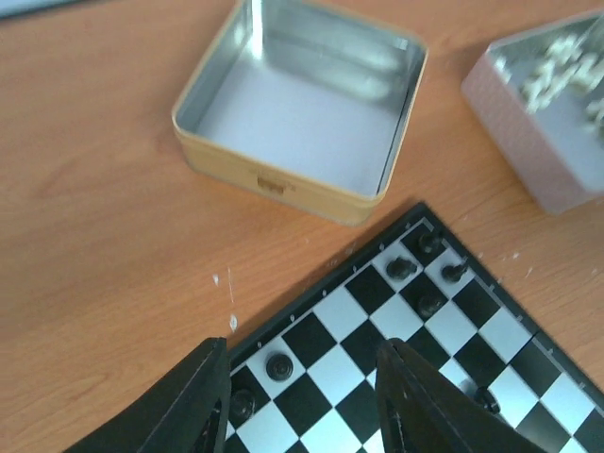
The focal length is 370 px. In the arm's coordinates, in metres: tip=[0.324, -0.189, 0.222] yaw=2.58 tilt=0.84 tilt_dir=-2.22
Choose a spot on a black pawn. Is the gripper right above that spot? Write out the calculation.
Black pawn: pixel (279, 365)
Where the gripper would land: (278, 378)
Offset right in the picture ≈ 0.001 m
Offset up in the picture ≈ 0.009 m
Picture right, in the arm's axes = (cos(yaw), sin(yaw)) = (cos(2.58), sin(2.58)) = (-0.846, 0.533)
Picture up, in the arm's axes = (-sin(yaw), cos(yaw)) = (-0.533, -0.846)
Move = offset right × picture right + offset up × picture up = 0.001 × (-0.846, 0.533) + 0.009 × (-0.533, -0.846) = (-0.006, -0.007) m
Target = tip + move = (0.324, -0.189) + (-0.006, -0.007) = (0.318, -0.196) m
Length of the move = √((-0.006)² + (-0.007)²) = 0.009 m
Lined up (within 0.02 m)? 0.009 < 0.02, so yes
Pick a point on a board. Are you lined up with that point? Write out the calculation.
Board: pixel (481, 340)
Where the gripper would land: (278, 378)
Offset right in the picture ≈ 0.159 m
Offset up in the picture ≈ 0.028 m
Picture right, in the arm's axes = (cos(yaw), sin(yaw)) = (cos(2.58), sin(2.58)) = (-0.846, 0.533)
Picture up, in the arm's axes = (-sin(yaw), cos(yaw)) = (-0.533, -0.846)
Move = offset right × picture right + offset up × picture up = 0.159 × (-0.846, 0.533) + 0.028 × (-0.533, -0.846) = (-0.149, 0.061) m
Target = tip + move = (0.324, -0.189) + (-0.149, 0.061) = (0.175, -0.128) m
Length of the move = √((-0.149)² + 0.061²) = 0.161 m
Lined up (within 0.02 m)? 0.161 ≥ 0.02, so no
